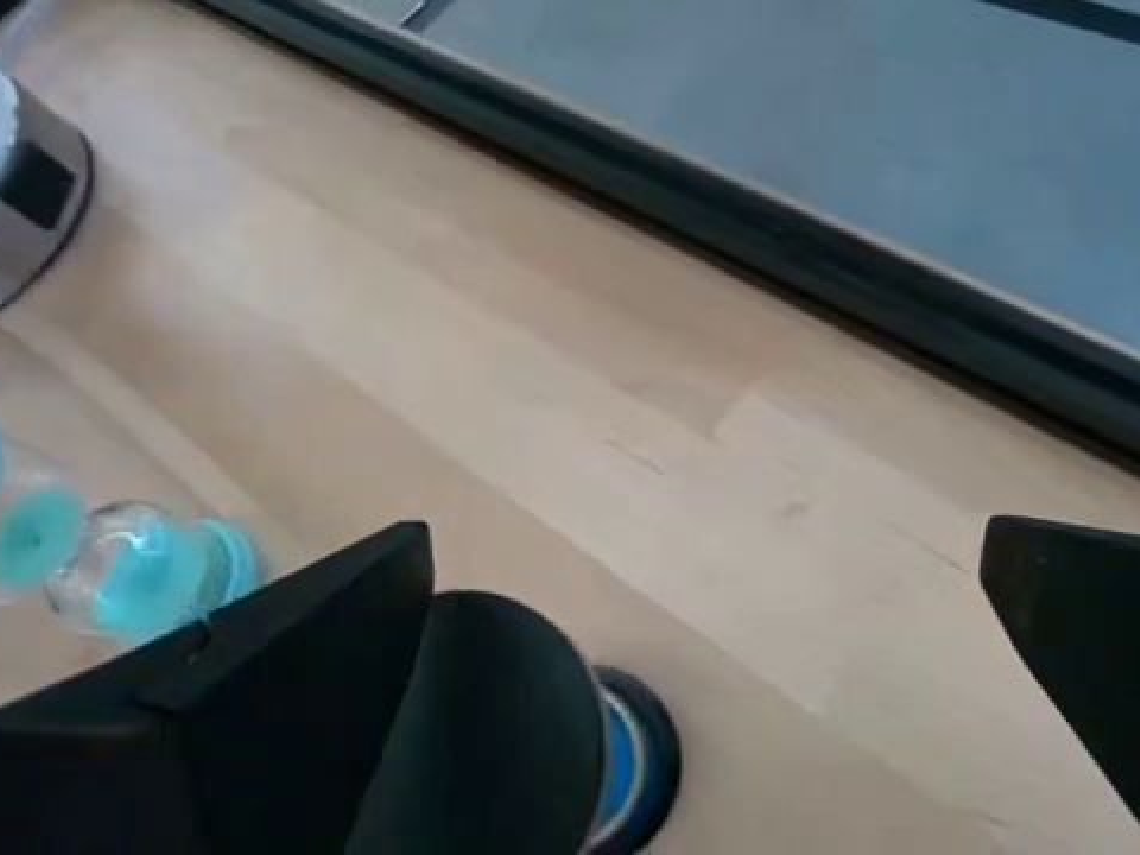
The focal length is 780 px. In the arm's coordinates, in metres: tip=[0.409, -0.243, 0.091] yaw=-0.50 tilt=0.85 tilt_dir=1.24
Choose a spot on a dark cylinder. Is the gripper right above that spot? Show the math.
Dark cylinder: pixel (511, 727)
Going straight down, the gripper lands at: (761, 676)
Gap right in the picture ~ -0.029 m
Gap up in the picture ~ -0.022 m
Picture right, in the arm's axes = (cos(yaw), sin(yaw)) = (cos(-0.50), sin(-0.50)) = (0.878, -0.479)
Picture up, in the arm's axes = (-sin(yaw), cos(yaw)) = (0.479, 0.878)
Move = gap right * picture right + gap up * picture up = -0.029 * (0.878, -0.479) + (-0.022) * (0.479, 0.878) = (-0.036, -0.005) m
Goal = tip + move = (0.409, -0.243) + (-0.036, -0.005) = (0.373, -0.248) m
Length of the move = sqrt((-0.036)**2 + (-0.005)**2) = 0.036 m
Lined up (within 0.02 m)? 0.036 >= 0.02, so no
